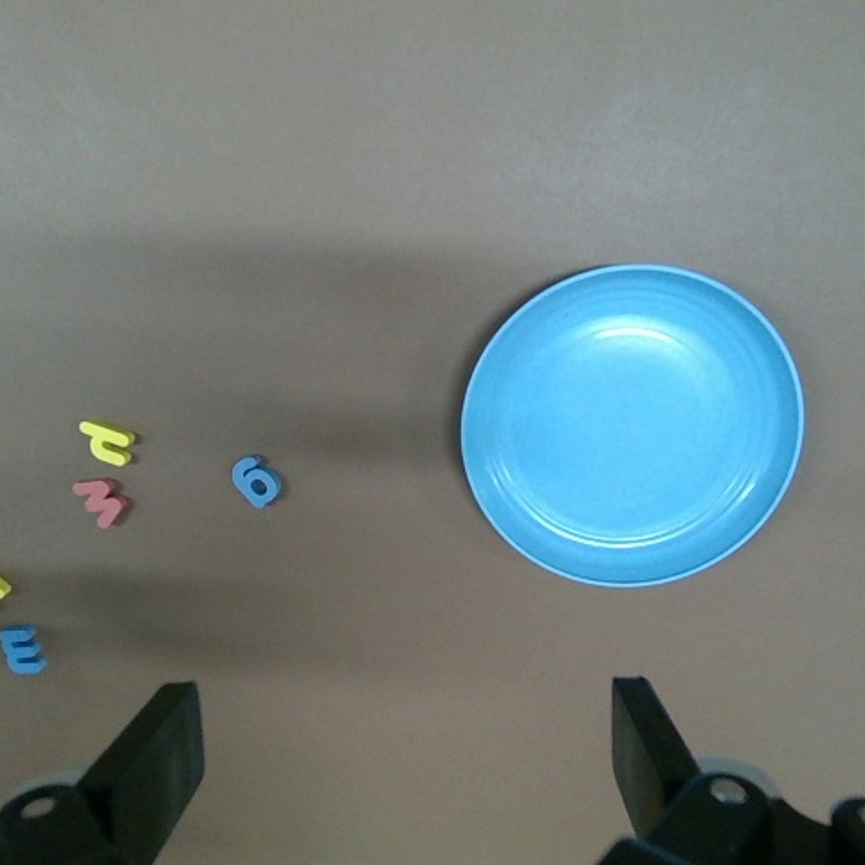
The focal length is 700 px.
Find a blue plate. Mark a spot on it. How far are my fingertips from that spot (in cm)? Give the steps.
Where the fingertips would meet: at (408, 689), depth ≈ 16.4 cm
Blue plate: at (633, 409), depth ≈ 42.2 cm
Ahead = object depth - fingertip depth = 42.2 - 16.4 = 25.8 cm
Right of the fingertips ≈ 11.9 cm
Down from the fingertips ≈ -7.5 cm
Straight-line distance = √(ahead² + right² + down²) = √(25.8² + 11.9² + (-7.5)²) = 29.4 cm
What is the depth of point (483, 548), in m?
0.462
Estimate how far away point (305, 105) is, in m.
0.392
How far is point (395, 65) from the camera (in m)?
0.382
